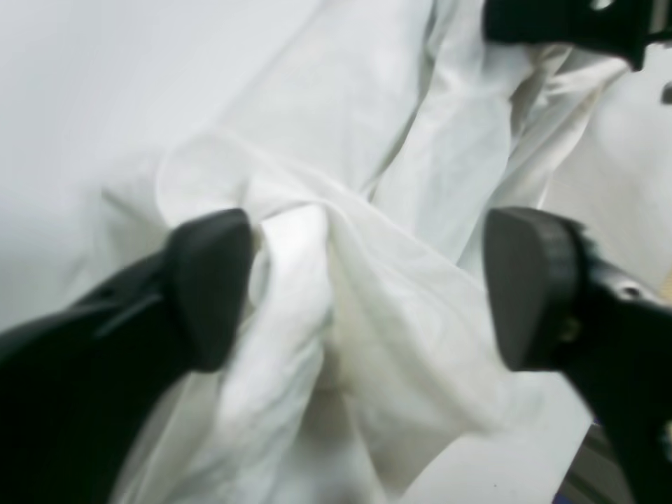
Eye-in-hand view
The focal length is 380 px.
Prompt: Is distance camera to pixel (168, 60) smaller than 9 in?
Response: yes

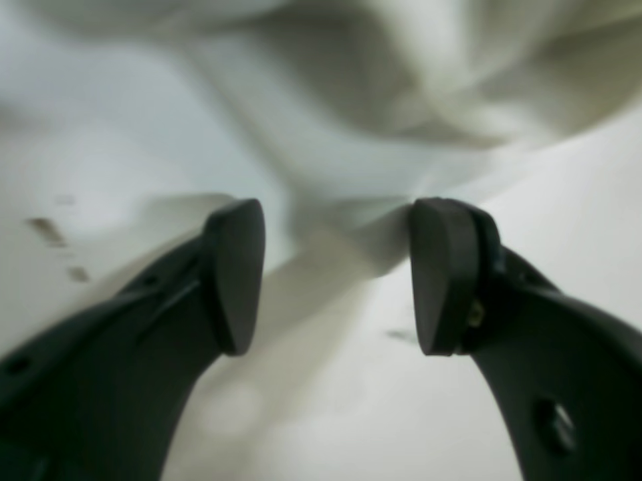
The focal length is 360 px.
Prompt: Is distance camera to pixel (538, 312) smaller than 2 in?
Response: no

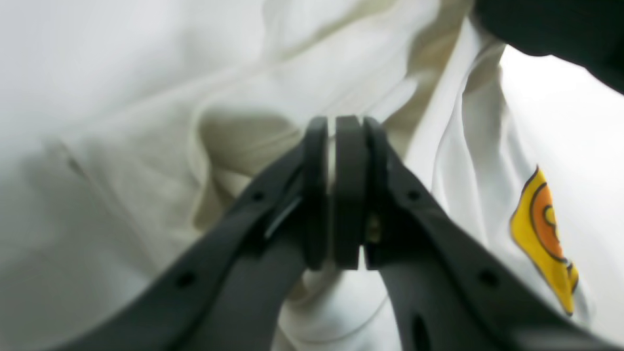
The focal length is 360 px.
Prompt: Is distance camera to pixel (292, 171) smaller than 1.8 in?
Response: no

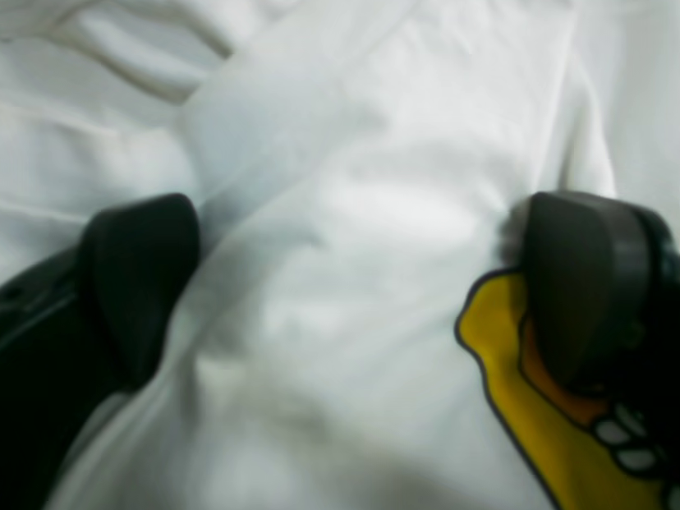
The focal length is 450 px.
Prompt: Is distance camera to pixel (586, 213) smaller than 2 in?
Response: no

